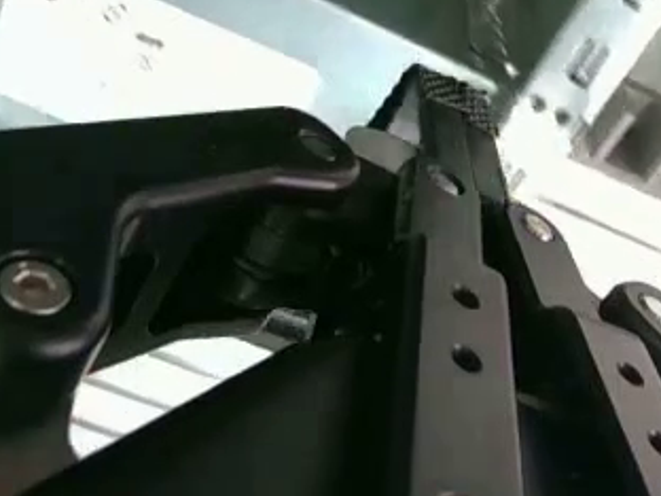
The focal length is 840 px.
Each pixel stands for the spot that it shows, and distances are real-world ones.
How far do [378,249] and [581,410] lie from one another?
34 millimetres

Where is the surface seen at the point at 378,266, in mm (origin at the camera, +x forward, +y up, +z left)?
(107, -2, -6)

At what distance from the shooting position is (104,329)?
7.5 centimetres

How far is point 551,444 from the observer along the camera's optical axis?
0.088m

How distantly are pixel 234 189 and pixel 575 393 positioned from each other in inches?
1.76

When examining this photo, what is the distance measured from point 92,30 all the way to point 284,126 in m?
0.121

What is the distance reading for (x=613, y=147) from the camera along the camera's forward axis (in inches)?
14.18

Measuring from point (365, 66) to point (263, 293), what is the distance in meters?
0.115

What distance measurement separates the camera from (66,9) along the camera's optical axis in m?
0.209

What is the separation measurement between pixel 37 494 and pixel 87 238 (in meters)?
0.025

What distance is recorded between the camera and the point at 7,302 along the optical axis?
7.1 centimetres

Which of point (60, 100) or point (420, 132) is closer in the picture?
point (420, 132)

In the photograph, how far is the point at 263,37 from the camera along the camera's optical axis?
20.9cm

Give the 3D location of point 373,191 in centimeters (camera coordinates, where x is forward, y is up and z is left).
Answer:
(11.8, 0.8, -0.6)

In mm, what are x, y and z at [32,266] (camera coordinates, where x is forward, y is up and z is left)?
(75, -1, 26)

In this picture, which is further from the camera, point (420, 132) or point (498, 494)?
point (420, 132)

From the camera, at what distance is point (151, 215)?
0.294ft

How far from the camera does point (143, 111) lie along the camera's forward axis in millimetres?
225

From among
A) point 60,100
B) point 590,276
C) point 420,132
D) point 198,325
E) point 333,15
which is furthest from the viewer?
point 590,276

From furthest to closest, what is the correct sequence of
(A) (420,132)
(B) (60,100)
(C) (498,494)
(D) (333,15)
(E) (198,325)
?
(B) (60,100) → (D) (333,15) → (A) (420,132) → (E) (198,325) → (C) (498,494)

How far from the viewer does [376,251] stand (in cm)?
11.2

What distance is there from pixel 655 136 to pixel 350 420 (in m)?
0.308

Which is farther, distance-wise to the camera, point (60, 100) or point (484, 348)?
point (60, 100)
